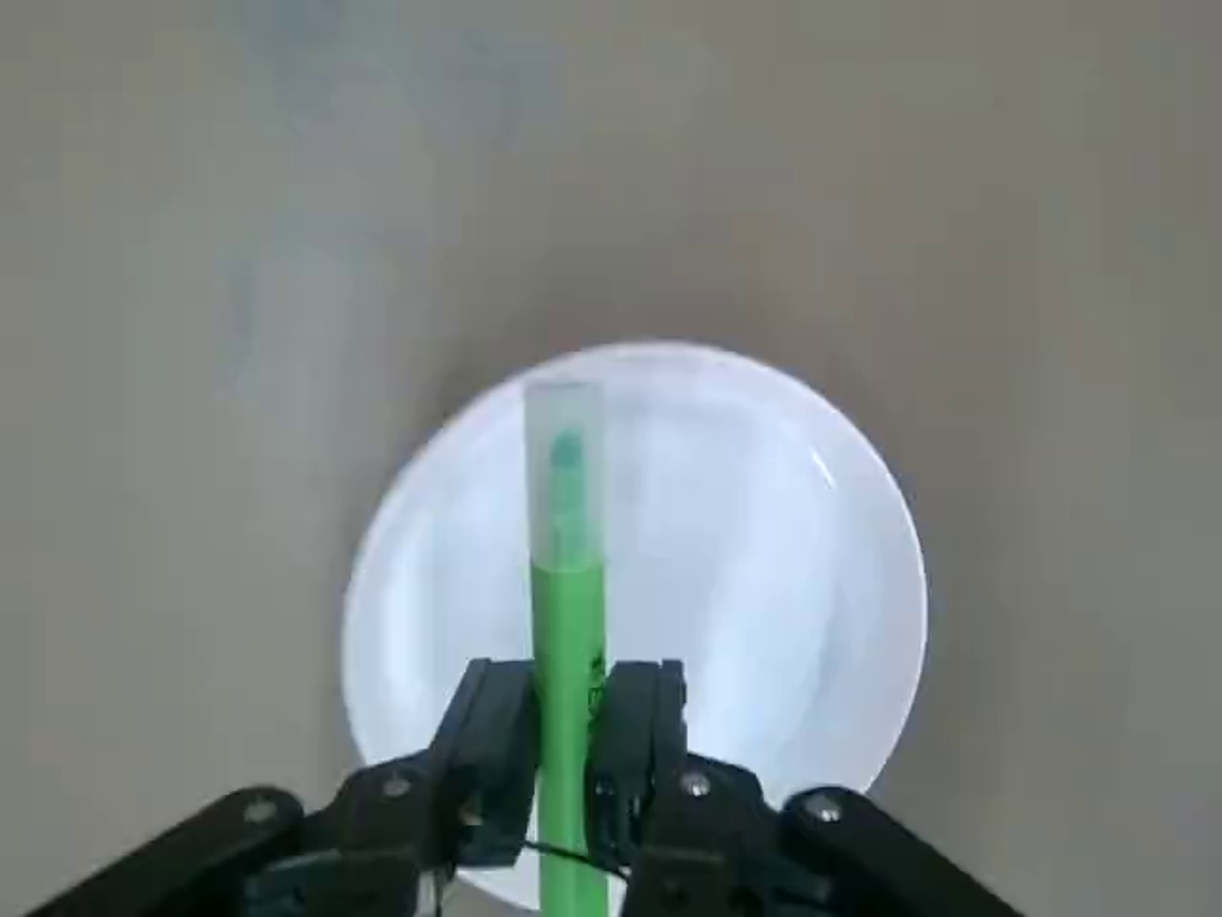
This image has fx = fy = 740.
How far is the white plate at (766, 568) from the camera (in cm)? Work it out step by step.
Physical size ≈ 17.8 cm
Edge pixels: (367, 536), (925, 594)
Apparent size = √((925 − 367)² + (594 − 536)²) = 561 px
Depth = focal length × physical size / apparent size = 740 × 17.8 / 561 = 23.5 cm
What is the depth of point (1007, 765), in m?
0.28
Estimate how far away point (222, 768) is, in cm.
22.7
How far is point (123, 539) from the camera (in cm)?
21.4
